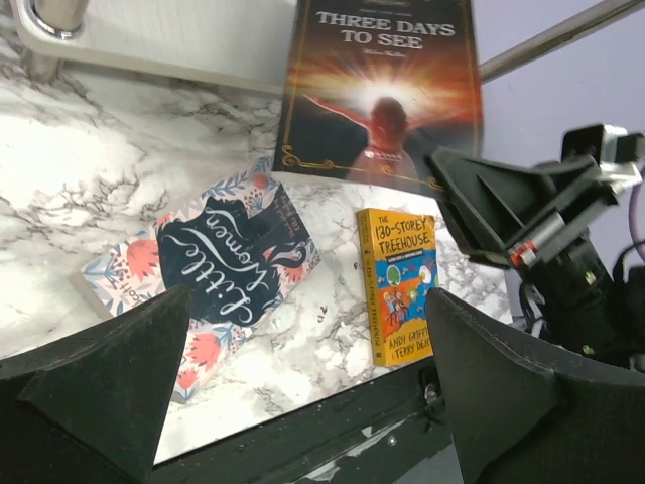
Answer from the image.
* **estimated 3D distance, pixel column 410, row 429 to pixel column 242, row 71:** 462 mm
* **lens-to-pixel column 505, row 406 distance:** 86 mm
* **pixel column 537, row 106 z distance from camera:** 786 mm
* **which farther pixel column 209, row 308 vs pixel column 455, row 138:** pixel column 209, row 308
* **pixel column 283, row 119 depth value:** 257 mm
* **camera-nearest of pixel column 242, row 71 and pixel column 410, row 429:** pixel column 242, row 71
* **range pixel column 505, row 406 to pixel column 537, row 106:** 860 mm
